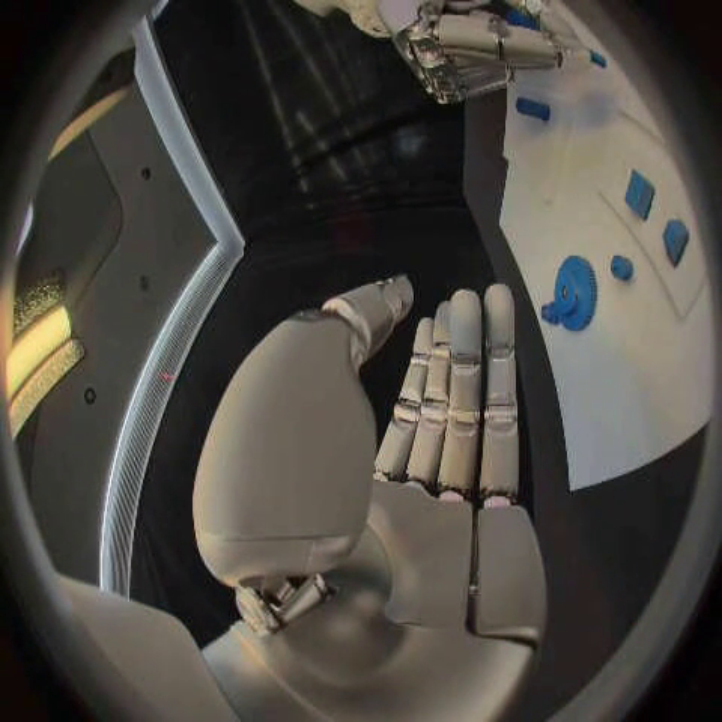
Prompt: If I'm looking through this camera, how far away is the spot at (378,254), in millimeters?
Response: ~970 mm

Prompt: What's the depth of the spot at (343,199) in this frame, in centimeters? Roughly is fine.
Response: ~108 cm

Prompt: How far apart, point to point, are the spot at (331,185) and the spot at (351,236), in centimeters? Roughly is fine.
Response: ~29 cm

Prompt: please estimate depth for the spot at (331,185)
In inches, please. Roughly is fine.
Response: ~41 in

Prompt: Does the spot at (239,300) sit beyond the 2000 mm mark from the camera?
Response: no

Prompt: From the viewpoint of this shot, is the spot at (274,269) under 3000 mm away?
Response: yes

